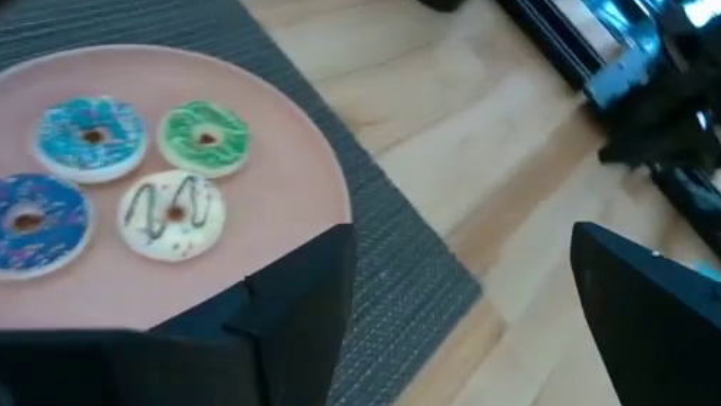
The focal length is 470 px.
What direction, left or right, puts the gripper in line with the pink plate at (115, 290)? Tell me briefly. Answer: Left, I think.
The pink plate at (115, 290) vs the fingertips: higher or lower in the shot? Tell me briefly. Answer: The pink plate at (115, 290) is lower in the shot.
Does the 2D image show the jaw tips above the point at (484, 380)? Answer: Yes.
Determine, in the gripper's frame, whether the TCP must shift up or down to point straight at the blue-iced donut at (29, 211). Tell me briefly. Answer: The gripper should go down.
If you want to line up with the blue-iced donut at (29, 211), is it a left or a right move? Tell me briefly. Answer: Should be left.
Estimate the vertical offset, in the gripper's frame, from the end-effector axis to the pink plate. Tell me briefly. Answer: The pink plate is 76 millimeters down.
